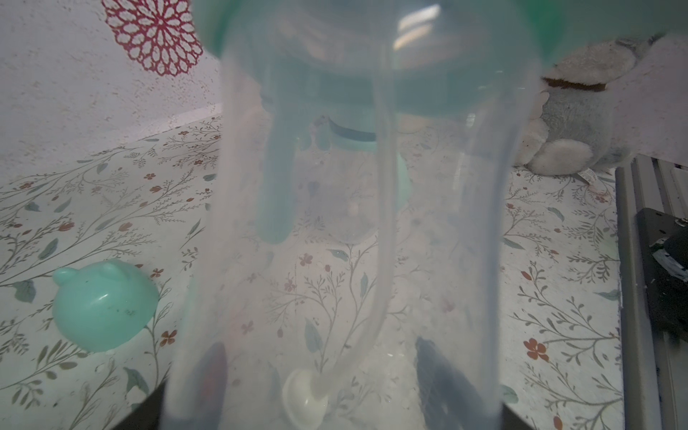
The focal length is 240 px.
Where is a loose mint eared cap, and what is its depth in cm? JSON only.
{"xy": [104, 305], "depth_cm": 19.0}
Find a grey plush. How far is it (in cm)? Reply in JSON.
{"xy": [581, 123], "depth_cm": 34.6}
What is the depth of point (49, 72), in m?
0.371
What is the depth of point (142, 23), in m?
0.425
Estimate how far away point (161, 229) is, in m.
0.308
